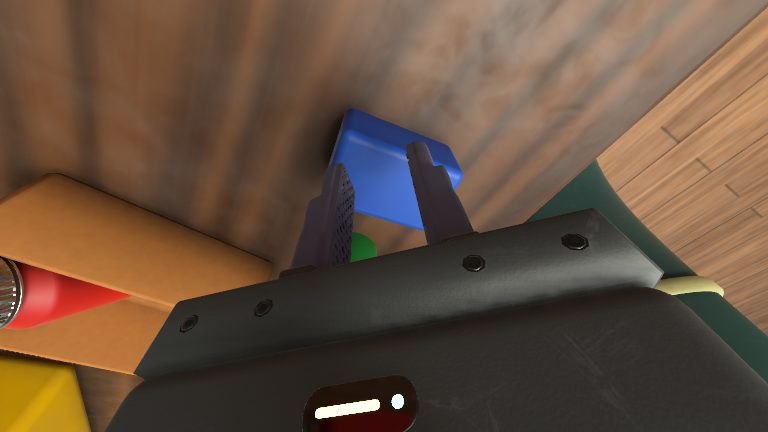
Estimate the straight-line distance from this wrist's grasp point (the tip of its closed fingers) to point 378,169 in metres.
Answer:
0.03

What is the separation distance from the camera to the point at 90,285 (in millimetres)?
215

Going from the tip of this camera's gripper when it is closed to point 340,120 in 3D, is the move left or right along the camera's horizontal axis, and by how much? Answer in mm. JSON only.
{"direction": "left", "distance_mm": 31}

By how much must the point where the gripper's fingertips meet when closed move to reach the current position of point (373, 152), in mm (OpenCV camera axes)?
(-4, -15, 24)

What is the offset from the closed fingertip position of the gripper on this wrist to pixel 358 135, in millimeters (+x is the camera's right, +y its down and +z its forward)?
(-13, -24, 19)

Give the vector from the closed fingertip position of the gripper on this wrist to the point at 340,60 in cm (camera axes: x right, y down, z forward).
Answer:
(-2.7, -8.0, 3.5)

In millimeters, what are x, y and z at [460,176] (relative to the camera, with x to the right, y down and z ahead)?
(53, -27, 190)

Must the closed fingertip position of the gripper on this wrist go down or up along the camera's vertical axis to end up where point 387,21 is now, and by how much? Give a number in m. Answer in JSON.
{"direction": "up", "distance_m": 0.097}

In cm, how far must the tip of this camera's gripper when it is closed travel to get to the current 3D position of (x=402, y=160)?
3.4

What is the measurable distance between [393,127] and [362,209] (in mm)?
65

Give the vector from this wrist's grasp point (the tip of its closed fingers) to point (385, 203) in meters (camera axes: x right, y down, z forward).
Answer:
(0.004, 0.017, 0.050)

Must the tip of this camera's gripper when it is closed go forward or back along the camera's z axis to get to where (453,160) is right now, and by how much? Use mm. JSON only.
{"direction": "forward", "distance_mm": 49}

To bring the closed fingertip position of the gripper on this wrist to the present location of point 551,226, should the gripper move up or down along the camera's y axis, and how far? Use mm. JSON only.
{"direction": "down", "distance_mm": 28}

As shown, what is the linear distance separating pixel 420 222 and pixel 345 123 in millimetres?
92

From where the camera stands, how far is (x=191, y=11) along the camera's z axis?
0.544 feet

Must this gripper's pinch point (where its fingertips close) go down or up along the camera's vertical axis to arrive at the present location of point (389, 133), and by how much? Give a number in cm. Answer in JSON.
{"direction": "up", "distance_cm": 3.1}

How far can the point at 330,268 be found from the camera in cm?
7.0

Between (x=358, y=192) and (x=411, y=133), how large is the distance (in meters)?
0.06

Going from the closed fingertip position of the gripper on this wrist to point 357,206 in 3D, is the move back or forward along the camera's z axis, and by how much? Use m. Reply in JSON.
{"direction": "forward", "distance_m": 0.051}

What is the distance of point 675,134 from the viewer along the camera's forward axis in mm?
1081
